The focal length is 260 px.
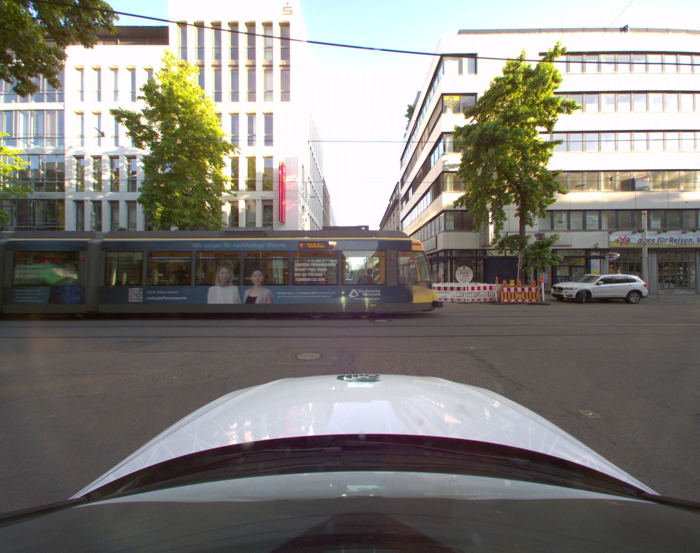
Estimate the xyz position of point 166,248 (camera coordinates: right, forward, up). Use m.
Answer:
(-6.93, 9.62, 0.96)

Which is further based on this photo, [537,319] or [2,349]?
[537,319]

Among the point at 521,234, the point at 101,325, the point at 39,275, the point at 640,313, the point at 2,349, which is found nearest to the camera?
the point at 2,349

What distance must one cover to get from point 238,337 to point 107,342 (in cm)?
298

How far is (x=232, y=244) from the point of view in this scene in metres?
9.63

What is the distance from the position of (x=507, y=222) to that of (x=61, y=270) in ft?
83.5

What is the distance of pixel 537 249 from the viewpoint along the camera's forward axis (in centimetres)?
1533

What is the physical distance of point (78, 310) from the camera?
9.54m

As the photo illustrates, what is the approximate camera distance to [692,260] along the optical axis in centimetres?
2100

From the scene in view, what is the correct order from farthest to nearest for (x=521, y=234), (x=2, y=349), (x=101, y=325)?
(x=521, y=234) > (x=101, y=325) > (x=2, y=349)

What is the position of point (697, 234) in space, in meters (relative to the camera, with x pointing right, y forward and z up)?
(26.62, 20.37, 3.09)

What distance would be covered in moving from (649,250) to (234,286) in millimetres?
30324

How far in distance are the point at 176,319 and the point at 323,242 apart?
6.21 m

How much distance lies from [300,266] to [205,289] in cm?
357

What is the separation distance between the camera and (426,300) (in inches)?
388

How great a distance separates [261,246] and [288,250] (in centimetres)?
101

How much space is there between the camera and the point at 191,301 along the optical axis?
952cm

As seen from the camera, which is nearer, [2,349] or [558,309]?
[2,349]

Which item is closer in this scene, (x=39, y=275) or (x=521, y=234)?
(x=39, y=275)

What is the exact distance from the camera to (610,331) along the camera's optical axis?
722 centimetres

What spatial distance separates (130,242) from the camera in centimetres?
962

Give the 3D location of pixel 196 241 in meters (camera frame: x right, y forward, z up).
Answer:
(-5.82, 9.61, 1.21)

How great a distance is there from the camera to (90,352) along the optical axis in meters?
5.42
